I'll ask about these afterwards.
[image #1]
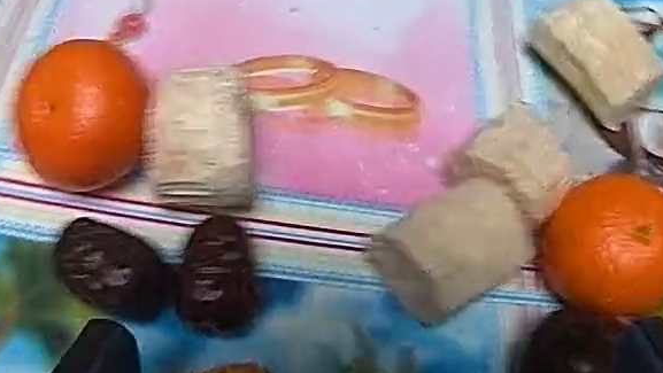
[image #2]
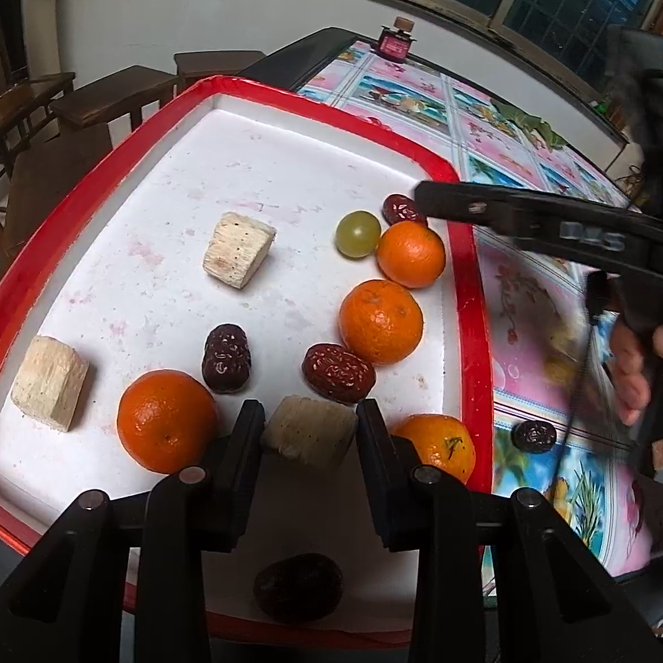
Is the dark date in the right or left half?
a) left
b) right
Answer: b
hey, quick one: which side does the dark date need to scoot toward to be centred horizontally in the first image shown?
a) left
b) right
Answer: b
